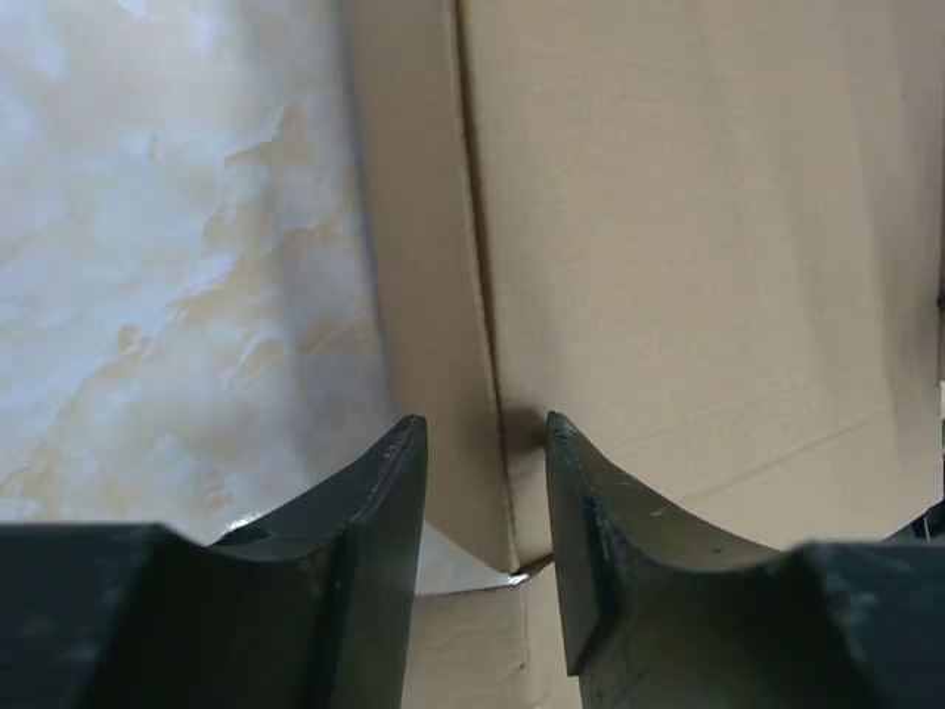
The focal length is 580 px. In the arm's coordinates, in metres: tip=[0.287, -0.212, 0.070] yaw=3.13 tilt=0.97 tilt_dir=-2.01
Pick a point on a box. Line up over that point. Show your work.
Box: pixel (657, 213)
Going straight down, the gripper lands at: (483, 429)
Error right in the image ≈ 0.059 m
Error up in the image ≈ 0.061 m
Image right, in the arm's axes = (cos(yaw), sin(yaw)) = (cos(3.13), sin(3.13)) = (-1.000, 0.012)
Image up, in the arm's axes = (-sin(yaw), cos(yaw)) = (-0.012, -1.000)
Move = error right × image right + error up × image up = 0.059 × (-1.000, 0.012) + 0.061 × (-0.012, -1.000) = (-0.060, -0.060) m
New position = tip + move = (0.287, -0.212) + (-0.060, -0.060) = (0.227, -0.272) m
Distance to move = √((-0.060)² + (-0.060)²) = 0.085 m
Lined up before the move (within 0.02 m)? 0.085 ≥ 0.02, so no
